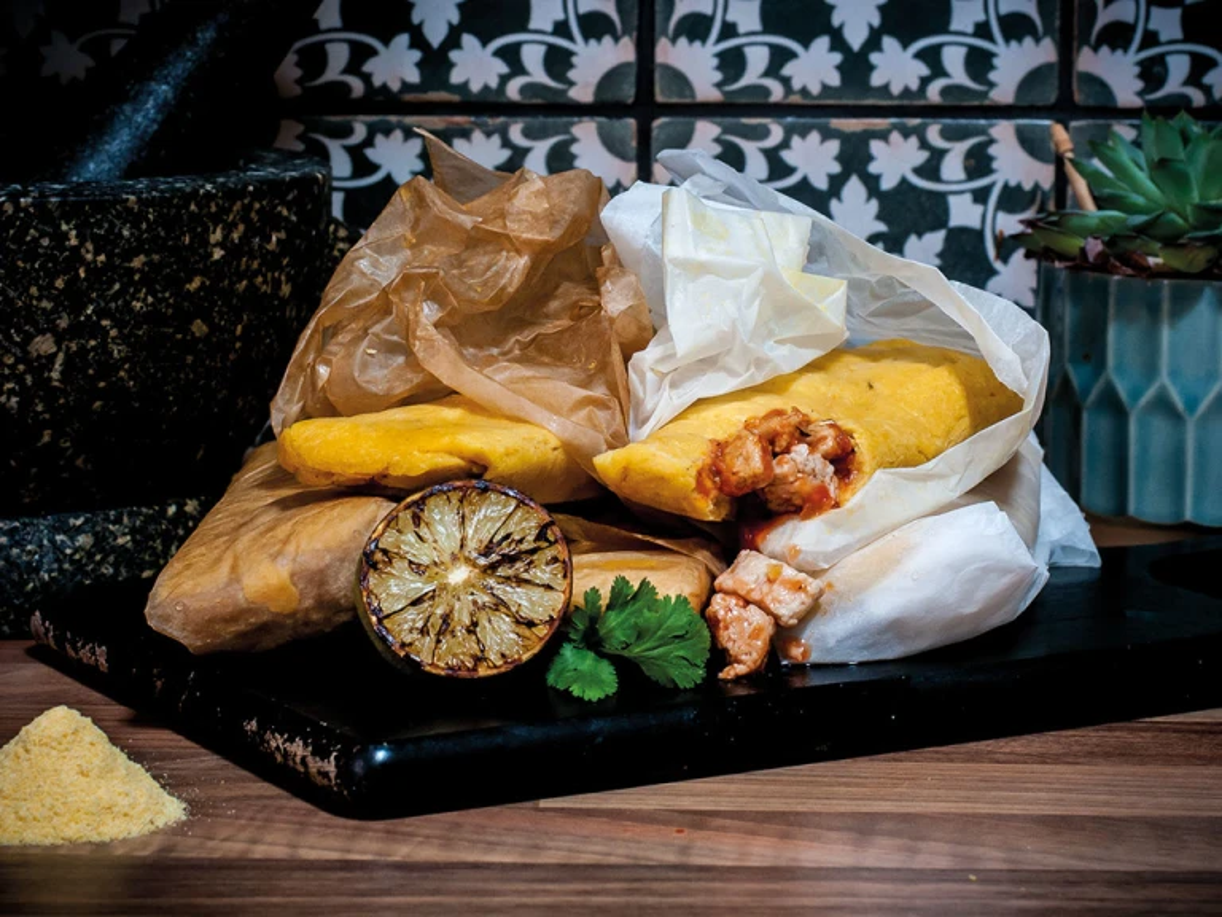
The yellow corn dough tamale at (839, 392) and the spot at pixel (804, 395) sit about 14 millimetres from each other.
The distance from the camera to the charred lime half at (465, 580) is 591 millimetres.
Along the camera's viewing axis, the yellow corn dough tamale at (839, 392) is 660 millimetres out.
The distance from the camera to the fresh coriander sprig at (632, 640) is 591 millimetres.
